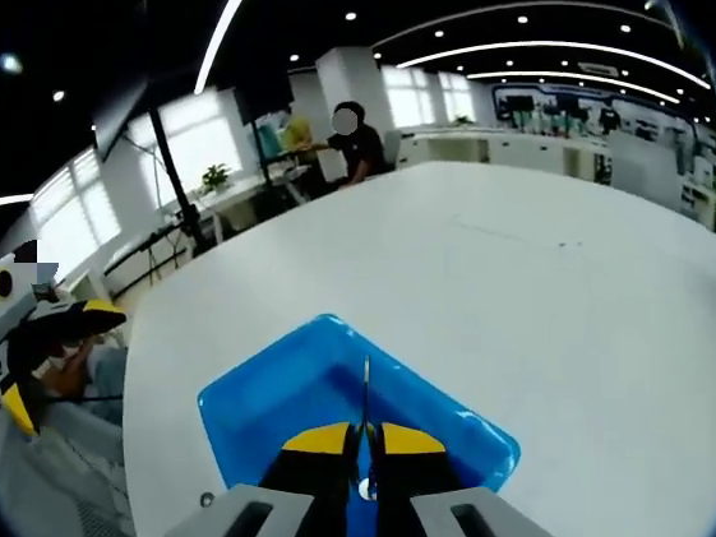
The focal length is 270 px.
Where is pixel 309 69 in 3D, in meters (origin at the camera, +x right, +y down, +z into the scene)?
(-0.828, -3.425, 3.614)

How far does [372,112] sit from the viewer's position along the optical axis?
11.467 ft

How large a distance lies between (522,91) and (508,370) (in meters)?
6.134

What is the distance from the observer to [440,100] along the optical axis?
4.747 m

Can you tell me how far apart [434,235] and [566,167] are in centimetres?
239.2

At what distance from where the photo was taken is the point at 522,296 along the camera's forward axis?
9.68 inches

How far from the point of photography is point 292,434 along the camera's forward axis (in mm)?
166

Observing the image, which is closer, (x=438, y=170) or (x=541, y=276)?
(x=541, y=276)

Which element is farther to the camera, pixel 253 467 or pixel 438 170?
pixel 438 170

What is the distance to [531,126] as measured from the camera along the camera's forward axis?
3839 millimetres

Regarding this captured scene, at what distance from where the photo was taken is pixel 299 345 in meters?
0.194

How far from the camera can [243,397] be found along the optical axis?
0.171 metres

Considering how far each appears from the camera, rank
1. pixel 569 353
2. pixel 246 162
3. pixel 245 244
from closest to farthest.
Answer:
pixel 569 353
pixel 245 244
pixel 246 162

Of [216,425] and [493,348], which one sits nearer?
[216,425]

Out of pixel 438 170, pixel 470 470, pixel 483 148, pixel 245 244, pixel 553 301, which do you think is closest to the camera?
pixel 470 470

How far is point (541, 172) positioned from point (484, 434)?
91.6cm

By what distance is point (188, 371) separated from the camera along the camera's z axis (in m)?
0.250

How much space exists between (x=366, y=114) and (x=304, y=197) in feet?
6.843

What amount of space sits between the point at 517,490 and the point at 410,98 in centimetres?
557.4

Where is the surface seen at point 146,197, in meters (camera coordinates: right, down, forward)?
(-2.970, -1.090, 2.829)

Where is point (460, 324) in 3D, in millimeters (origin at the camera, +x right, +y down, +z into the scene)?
(96, 52, 236)

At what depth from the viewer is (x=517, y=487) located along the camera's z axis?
98 millimetres

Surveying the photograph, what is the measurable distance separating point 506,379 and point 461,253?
208mm
